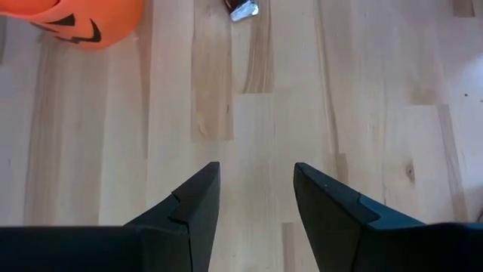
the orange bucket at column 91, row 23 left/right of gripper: left
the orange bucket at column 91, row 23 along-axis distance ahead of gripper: 150 mm
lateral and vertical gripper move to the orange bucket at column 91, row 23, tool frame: left 147 mm and up 73 mm
